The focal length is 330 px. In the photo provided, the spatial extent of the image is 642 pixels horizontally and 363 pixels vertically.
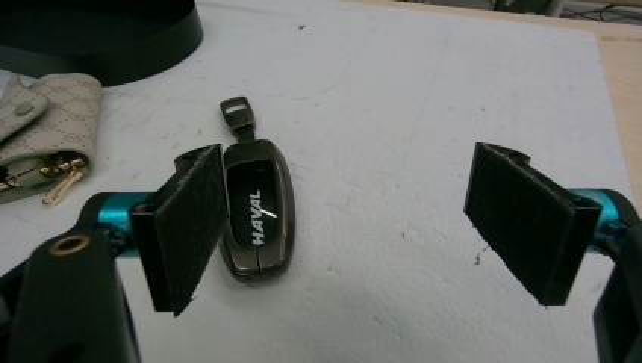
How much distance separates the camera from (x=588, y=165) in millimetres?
189

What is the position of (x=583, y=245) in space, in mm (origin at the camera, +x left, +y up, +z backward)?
(-57, -14, -70)

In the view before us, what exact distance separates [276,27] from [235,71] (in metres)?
0.09

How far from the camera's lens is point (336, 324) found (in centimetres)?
13.5

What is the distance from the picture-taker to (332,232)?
0.17 metres

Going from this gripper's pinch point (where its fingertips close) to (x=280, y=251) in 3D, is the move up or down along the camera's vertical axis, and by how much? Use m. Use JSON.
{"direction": "down", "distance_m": 0.026}

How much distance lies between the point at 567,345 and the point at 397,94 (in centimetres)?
18.6

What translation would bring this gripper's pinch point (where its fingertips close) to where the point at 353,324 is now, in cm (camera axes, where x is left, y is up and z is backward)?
(-0.5, -5.2, -2.3)

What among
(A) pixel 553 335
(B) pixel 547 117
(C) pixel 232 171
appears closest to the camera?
(A) pixel 553 335

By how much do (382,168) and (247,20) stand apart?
0.27 metres

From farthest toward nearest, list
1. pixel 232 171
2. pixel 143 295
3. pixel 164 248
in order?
pixel 232 171, pixel 143 295, pixel 164 248

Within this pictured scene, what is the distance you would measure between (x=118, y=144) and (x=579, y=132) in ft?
1.01

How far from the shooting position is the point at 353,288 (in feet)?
0.48

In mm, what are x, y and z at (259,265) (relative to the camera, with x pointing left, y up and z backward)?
(27, -38, -147)

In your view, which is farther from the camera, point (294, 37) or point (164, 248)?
point (294, 37)

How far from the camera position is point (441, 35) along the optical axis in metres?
0.32

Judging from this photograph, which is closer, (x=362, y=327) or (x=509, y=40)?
(x=362, y=327)

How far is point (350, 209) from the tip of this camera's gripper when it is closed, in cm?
6.8

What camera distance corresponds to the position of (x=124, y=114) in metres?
0.25

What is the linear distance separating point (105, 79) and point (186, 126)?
10.4 cm

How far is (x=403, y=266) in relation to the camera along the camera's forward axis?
5.97 inches

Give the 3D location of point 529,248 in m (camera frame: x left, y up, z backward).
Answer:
(-0.052, -0.017, -0.081)

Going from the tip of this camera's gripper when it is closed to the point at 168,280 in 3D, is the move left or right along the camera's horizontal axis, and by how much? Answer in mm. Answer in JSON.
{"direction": "left", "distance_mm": 42}

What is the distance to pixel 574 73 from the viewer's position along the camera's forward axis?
261 mm

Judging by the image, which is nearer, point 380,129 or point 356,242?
point 356,242

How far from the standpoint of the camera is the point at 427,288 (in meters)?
0.14

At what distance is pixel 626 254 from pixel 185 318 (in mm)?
149
